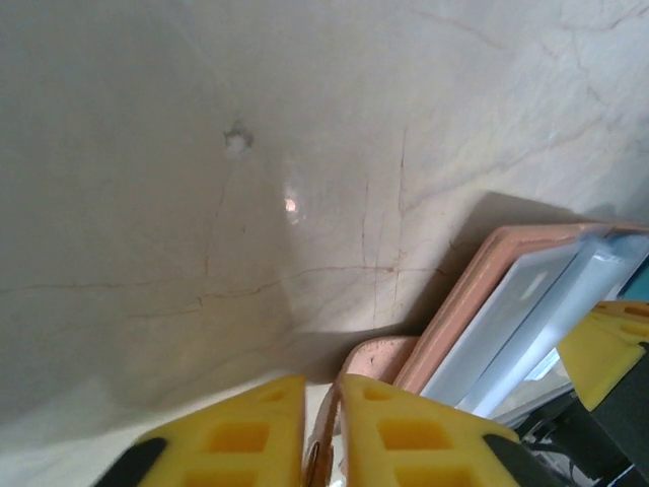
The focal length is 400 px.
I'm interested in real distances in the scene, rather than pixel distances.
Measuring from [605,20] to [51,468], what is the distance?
0.475 ft

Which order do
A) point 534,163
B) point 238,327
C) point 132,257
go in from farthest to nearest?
point 534,163 → point 238,327 → point 132,257

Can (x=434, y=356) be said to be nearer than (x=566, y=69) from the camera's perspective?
No

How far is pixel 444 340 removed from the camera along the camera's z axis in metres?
0.115

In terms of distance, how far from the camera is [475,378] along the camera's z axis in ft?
0.520

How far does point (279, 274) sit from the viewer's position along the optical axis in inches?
3.07

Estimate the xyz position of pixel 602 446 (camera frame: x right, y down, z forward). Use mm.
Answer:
(297, 211, 412)

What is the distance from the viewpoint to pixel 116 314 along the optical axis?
0.209ft

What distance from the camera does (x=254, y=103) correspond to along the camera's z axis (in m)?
0.054

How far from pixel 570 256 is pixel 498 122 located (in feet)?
0.247

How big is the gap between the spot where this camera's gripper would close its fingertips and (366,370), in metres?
0.027

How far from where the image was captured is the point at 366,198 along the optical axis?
7.8 centimetres

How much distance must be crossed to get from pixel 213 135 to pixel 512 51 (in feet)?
0.189

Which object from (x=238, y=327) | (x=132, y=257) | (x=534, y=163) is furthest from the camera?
(x=534, y=163)

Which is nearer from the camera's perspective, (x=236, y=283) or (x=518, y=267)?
(x=236, y=283)

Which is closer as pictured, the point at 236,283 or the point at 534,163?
the point at 236,283

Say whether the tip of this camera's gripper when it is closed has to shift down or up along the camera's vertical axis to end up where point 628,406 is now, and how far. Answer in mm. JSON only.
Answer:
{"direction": "down", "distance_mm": 26}

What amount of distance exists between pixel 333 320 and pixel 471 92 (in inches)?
2.30

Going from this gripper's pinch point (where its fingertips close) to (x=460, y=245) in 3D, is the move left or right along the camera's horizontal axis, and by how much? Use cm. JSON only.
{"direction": "right", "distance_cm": 3.8}

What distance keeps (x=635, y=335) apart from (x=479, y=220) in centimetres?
10.6

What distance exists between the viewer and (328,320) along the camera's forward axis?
0.318 ft

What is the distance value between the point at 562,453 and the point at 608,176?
1.418 ft

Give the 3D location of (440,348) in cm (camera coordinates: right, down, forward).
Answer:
(3.6, 3.0, 11.7)

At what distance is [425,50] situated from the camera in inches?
2.49

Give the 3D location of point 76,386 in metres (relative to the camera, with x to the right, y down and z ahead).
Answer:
(-0.042, 0.025, 0.069)

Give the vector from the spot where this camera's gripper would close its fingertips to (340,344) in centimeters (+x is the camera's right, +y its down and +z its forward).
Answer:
(0.5, -0.8, 1.5)

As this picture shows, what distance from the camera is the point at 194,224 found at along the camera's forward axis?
6.1 cm
